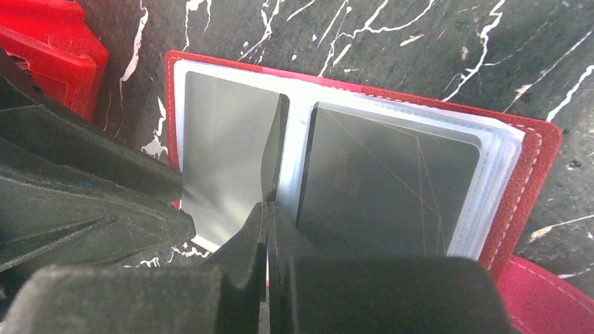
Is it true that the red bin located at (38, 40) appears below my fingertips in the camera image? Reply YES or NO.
NO.

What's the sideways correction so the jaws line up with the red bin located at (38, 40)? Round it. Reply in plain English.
For the fingers to line up with the red bin located at (38, 40), the hand should shift 11 cm left.

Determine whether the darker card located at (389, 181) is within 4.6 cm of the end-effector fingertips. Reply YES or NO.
NO

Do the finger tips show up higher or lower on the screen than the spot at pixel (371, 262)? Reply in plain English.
In the 2D image, the finger tips appear higher than the spot at pixel (371, 262).

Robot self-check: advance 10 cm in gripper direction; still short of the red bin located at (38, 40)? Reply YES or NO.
NO

